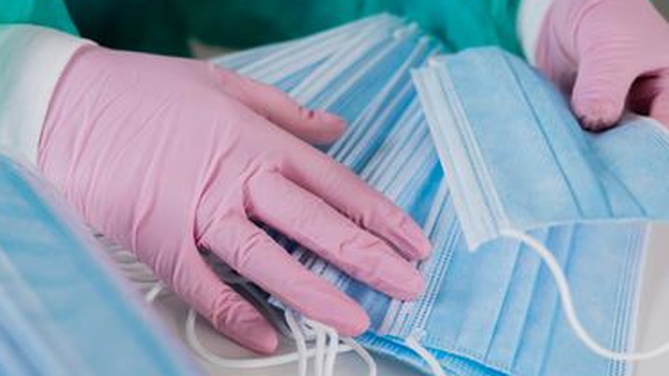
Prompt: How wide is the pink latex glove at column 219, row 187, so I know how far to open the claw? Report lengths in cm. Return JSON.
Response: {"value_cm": 10.0}

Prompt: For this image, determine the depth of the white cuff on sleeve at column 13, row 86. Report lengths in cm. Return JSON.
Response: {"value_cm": 75.1}

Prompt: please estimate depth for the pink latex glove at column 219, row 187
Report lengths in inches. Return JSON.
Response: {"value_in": 28.2}

